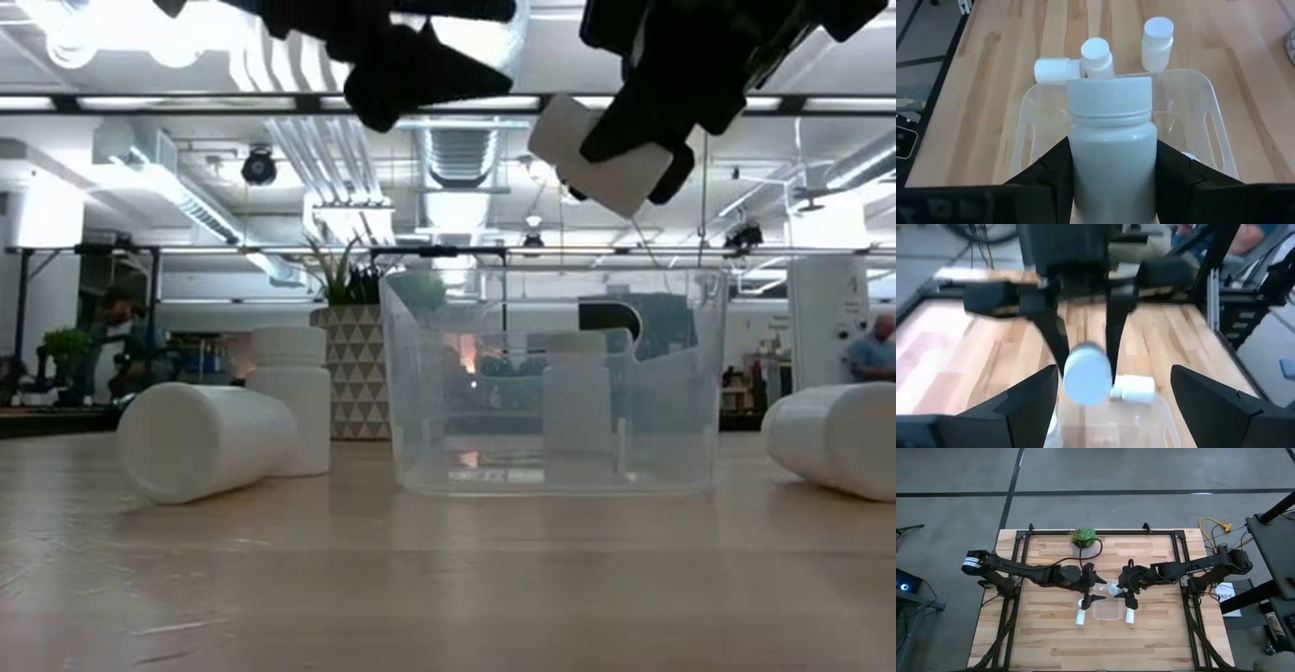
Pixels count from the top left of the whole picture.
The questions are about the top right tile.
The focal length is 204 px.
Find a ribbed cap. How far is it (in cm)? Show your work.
Pixel: (1110, 93)
Edge pixels: (1067, 99), (1151, 96)
Size in the image = sqrt((1151 - 1067)**2 + (99 - 96)**2) = 84 px
Physical size ~ 3.1 cm
Depth = focal length * physical size / size in the image = 204 * 3.1 / 84 = 7.5 cm
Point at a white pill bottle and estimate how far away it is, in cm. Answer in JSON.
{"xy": [1111, 152], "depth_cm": 7.1}
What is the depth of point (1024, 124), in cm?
22.0
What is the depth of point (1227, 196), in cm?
5.0
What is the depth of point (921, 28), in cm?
193.9
